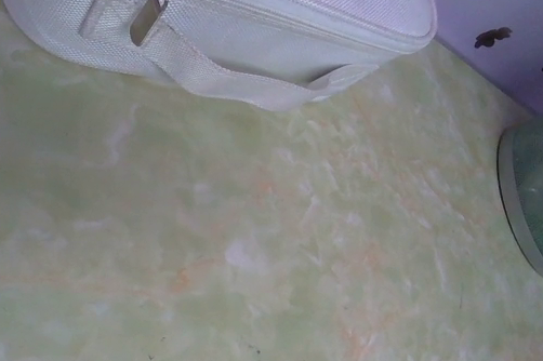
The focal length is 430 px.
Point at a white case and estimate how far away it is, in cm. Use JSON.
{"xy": [270, 40], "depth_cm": 22.8}
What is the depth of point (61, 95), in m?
0.222
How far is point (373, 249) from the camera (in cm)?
34.6
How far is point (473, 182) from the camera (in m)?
0.473
